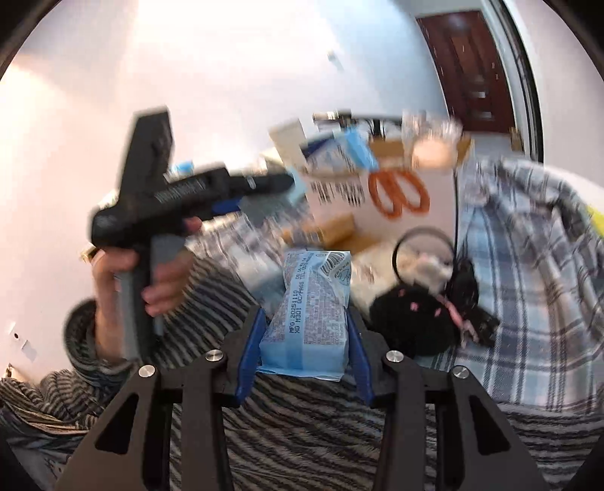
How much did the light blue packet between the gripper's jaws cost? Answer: Can't tell from the photo
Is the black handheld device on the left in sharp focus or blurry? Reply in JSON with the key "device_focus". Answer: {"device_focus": "blurry"}
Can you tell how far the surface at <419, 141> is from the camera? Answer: About 17.3 cm.
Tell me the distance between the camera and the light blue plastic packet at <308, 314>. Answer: I'd estimate 10.2 cm.
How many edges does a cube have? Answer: Twelve edges
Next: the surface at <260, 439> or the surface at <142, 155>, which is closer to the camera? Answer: The surface at <260, 439> is closer.
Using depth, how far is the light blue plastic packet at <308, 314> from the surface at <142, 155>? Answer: About 16.8 cm apart.
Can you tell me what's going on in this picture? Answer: A black gripper with blue pads holds a light blue packet above striped and plaid fabric, with a box of assorted items behind it and a hand gripping another black device on the left.
